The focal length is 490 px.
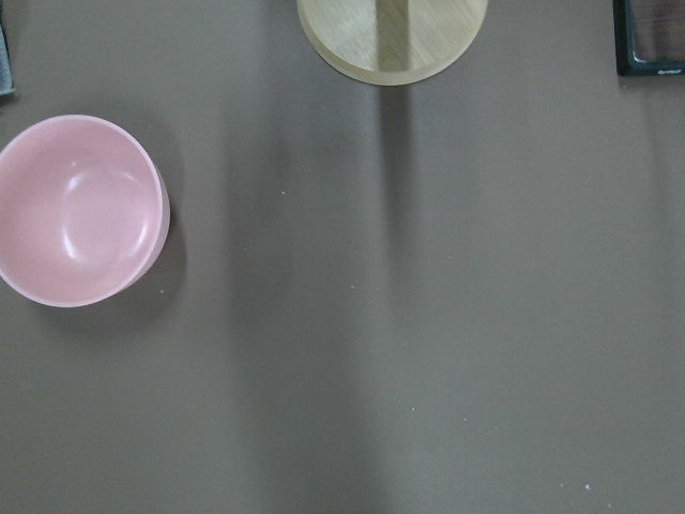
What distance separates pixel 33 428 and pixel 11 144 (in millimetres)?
224

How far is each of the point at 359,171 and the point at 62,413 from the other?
30.6cm

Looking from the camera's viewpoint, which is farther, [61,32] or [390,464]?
[61,32]

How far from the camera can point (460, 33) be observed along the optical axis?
384 millimetres

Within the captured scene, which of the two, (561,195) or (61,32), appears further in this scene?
(61,32)

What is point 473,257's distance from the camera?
379 mm

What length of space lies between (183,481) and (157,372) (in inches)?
3.42

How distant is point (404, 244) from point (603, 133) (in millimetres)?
174

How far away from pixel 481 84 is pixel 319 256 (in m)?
0.18

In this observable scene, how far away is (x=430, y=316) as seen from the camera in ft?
1.24

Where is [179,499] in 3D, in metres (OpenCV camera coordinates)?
(-0.128, 0.190, 0.385)

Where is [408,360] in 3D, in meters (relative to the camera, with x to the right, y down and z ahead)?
(0.049, 0.080, 0.378)

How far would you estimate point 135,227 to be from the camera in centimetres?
39.8

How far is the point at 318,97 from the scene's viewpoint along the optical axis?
1.299ft

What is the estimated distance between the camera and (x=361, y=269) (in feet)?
1.26

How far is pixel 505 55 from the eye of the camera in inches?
15.22

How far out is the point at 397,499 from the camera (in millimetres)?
373

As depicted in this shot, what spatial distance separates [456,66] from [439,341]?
0.21m

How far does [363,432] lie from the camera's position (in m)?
0.38

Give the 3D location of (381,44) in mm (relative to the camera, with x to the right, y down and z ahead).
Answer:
(29, -164, 386)

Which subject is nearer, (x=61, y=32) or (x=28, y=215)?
(x=28, y=215)
